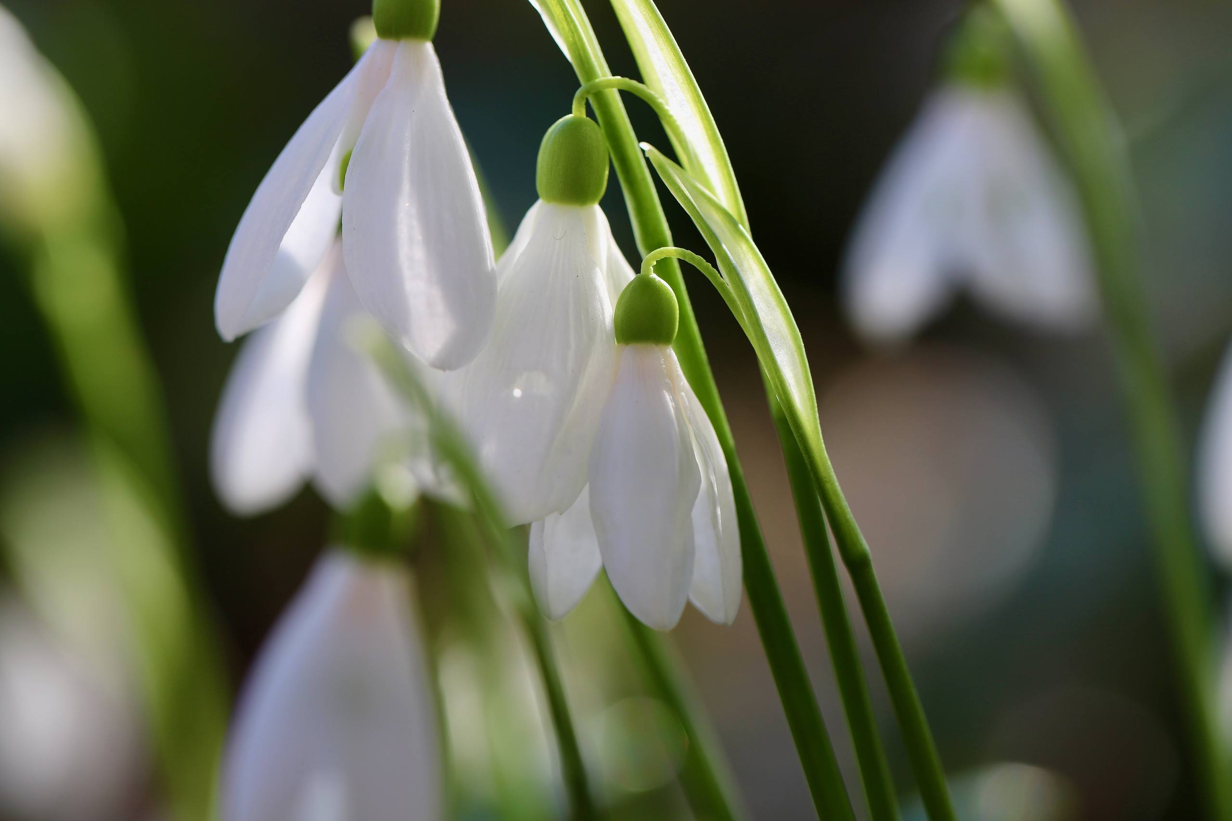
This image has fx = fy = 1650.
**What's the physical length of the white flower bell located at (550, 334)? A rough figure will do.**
0.03 m

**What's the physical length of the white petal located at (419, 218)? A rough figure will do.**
0.02 m

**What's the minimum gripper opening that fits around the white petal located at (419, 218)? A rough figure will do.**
0.01 m

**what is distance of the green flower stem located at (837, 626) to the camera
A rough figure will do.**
0.11 m

